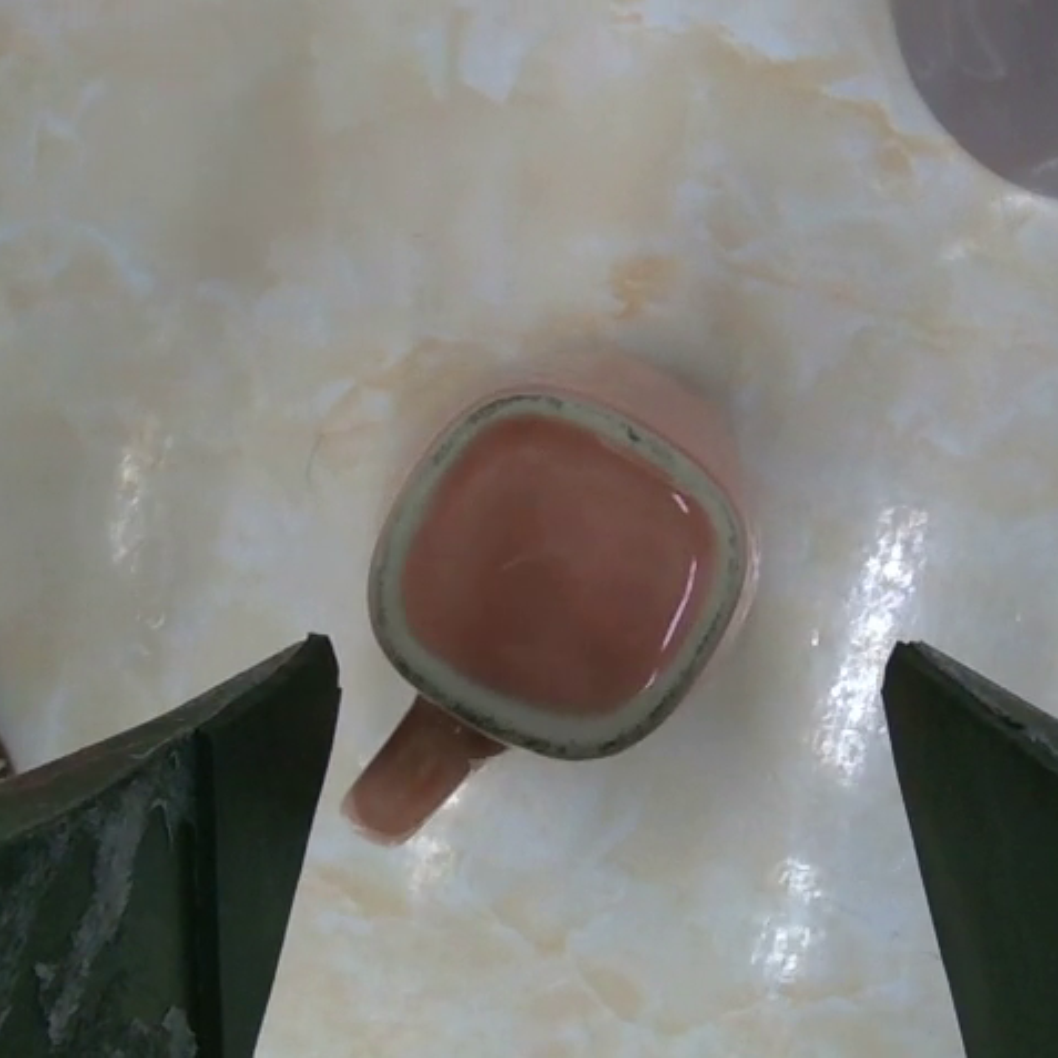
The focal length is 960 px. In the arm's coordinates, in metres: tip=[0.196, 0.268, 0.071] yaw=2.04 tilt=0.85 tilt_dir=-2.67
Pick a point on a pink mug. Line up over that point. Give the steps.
Pink mug: at (560, 575)
Going straight down, the gripper lands at: (611, 662)
Error right in the image ≈ -0.008 m
Error up in the image ≈ 0.013 m
Image right, in the arm's axes = (cos(yaw), sin(yaw)) = (cos(2.04), sin(2.04)) = (-0.452, 0.892)
Image up, in the arm's axes = (-sin(yaw), cos(yaw)) = (-0.892, -0.452)
Move = error right × image right + error up × image up = -0.008 × (-0.452, 0.892) + 0.013 × (-0.892, -0.452) = (-0.008, -0.013) m
New position = tip + move = (0.196, 0.268) + (-0.008, -0.013) = (0.188, 0.255) m
Distance to move = √((-0.008)² + (-0.013)²) = 0.015 m
Already lined up (within 0.02 m)? 0.015 < 0.02, so yes
